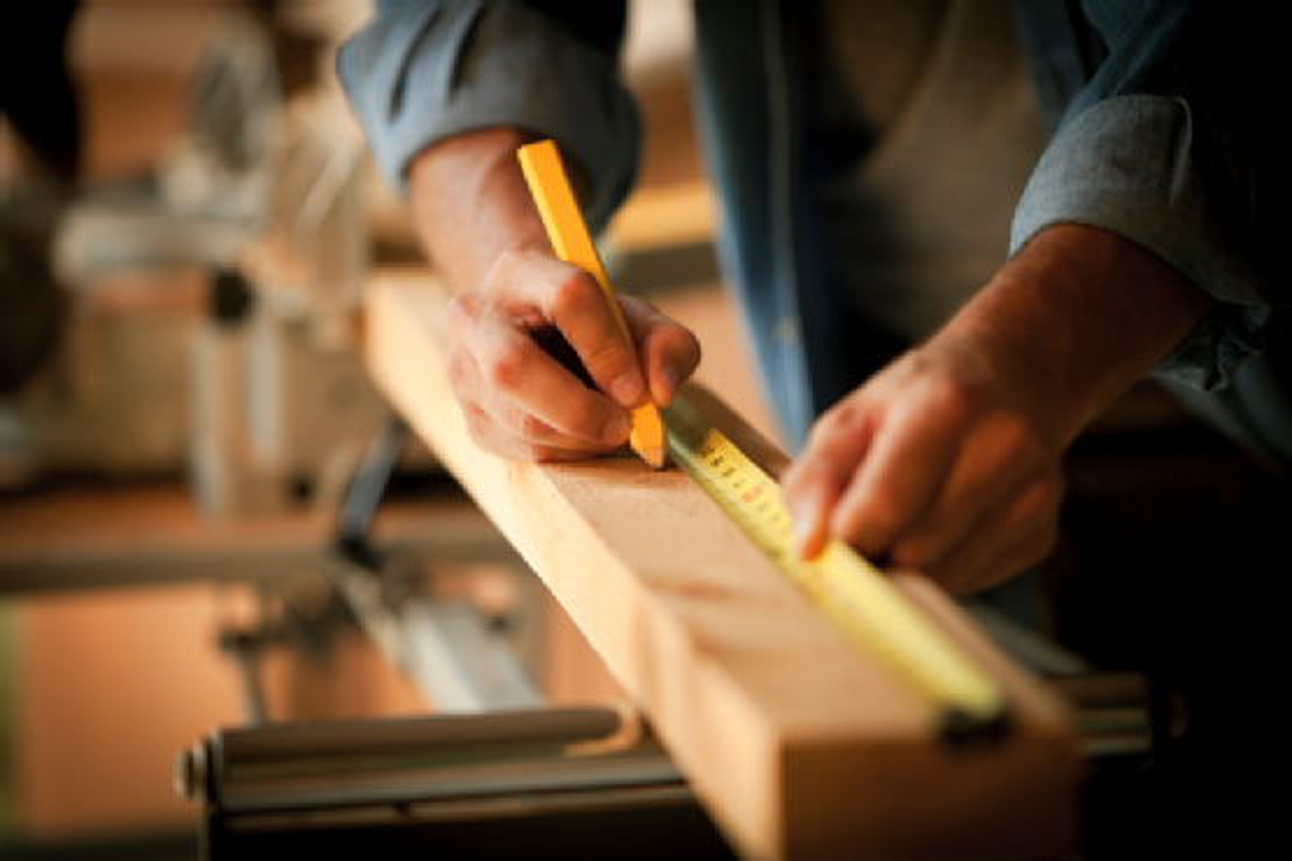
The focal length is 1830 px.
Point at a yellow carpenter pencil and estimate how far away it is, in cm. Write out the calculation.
Location: (590, 261)
Endpoints: (534, 145), (662, 466)
Apparent size = √((662 − 534)² + (466 − 145)²) = 346 px
Physical size ≈ 14.5 cm
Distance = focal length × physical size ÷ apparent size = 1830 × 14.5 ÷ 346 = 76.7 cm
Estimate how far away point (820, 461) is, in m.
0.619
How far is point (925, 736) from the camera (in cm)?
52.6
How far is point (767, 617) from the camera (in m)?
0.601
